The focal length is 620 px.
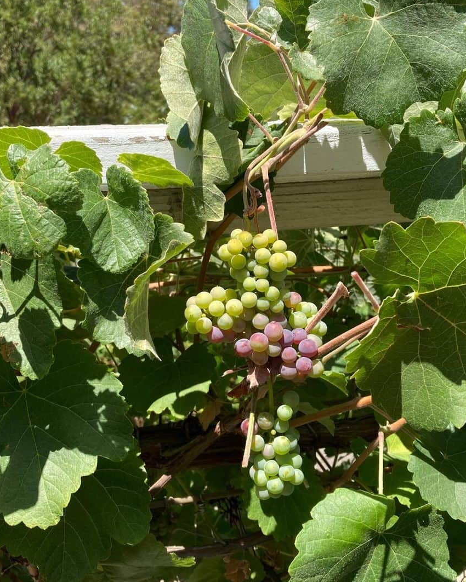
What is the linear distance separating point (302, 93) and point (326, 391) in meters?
0.44

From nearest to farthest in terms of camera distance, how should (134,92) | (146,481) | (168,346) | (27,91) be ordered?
(146,481)
(168,346)
(27,91)
(134,92)

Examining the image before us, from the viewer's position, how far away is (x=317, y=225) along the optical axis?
944 millimetres

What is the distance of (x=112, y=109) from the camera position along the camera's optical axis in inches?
457

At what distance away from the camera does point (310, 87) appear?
78 centimetres

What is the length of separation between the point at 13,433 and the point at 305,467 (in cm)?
42

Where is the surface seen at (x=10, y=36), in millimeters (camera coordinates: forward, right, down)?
(10112, -3660, -4193)

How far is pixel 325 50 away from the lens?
0.68 m

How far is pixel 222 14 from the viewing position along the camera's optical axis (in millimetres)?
678

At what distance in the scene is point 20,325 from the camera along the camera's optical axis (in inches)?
26.3

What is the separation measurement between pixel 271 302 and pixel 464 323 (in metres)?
0.22

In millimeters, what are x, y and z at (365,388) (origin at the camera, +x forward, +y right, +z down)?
(715, 151, 111)

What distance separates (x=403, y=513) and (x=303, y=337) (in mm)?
247

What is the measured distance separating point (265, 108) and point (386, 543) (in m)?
0.61

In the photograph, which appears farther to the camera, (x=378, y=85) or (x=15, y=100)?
(x=15, y=100)

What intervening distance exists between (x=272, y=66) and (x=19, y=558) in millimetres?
834

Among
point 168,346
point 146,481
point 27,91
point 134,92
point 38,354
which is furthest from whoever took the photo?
point 134,92

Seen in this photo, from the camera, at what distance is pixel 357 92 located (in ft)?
2.27

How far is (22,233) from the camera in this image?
1.91 feet

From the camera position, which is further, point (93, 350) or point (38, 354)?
point (93, 350)

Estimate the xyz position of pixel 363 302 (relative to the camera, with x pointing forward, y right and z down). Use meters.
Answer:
(1.44, 0.30, 0.03)

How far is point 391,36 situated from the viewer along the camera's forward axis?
2.29 feet

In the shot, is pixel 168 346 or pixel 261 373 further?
pixel 168 346
